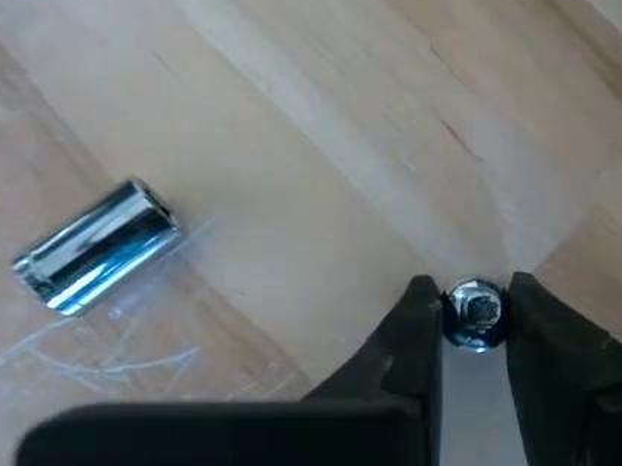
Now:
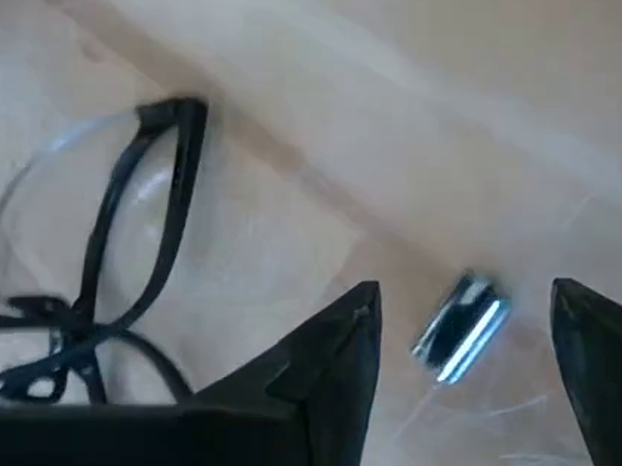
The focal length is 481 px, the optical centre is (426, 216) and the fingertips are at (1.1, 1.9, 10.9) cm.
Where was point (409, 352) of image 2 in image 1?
[10, 265]
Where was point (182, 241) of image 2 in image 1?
out of view
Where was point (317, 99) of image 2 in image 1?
out of view
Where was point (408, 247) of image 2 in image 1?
[62, 144]
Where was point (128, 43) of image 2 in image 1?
out of view
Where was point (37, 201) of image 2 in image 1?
out of view
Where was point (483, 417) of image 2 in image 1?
[99, 373]
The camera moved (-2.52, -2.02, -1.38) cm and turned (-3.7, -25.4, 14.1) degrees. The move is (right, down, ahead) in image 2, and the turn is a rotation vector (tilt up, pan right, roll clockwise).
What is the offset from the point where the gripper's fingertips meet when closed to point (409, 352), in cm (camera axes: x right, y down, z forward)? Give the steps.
In image 1: (10, 265)
Lens distortion: small
Without the rotation = (10, 265) rotated by (3.7, 25.4, -14.1) degrees = (308, 282)
Parallax in x = 308 - 409 = -101 px
Pixels from centre = 308 - 426 = -118 px
Depth = (focal length * move right - pixels from centre * move ahead) / parallax = (481 * (-2.52) - (-118) * (-1.38)) / (-101) = (-1212.12 - 162.84) / (-101) = -1374.96 / (-101) = 13.6 cm
Right of the camera = (x - centre x) * depth / focal length = (409 - 426) * 13.6 / 481 = -0.5 cm
Down from the camera = (y - centre y) * depth / focal length = (352 - 216) * 13.6 / 481 = 3.8 cm
Offset = (right, down, depth) - fingertips = (-0.5, 3.8, 13.6) - (1.1, 1.9, 10.9) = (-1.6, 1.9, 2.7) cm
Between the fingers? no
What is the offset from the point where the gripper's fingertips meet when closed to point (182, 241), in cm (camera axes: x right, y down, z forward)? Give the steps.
In image 1: out of view, so can't triangulate
Depth by eye ~ 17.1 cm
Right of the camera = (x - centre x) * depth / focal length = (182 - 426) * 17.1 / 481 = -8.7 cm
Down from the camera = (y - centre y) * depth / focal length = (241 - 216) * 17.1 / 481 = 0.9 cm
Offset = (right, down, depth) - fingertips = (-8.7, 0.9, 17.1) - (1.1, 1.9, 10.9) = (-9.8, -1.0, 6.2) cm
Between the fingers? no
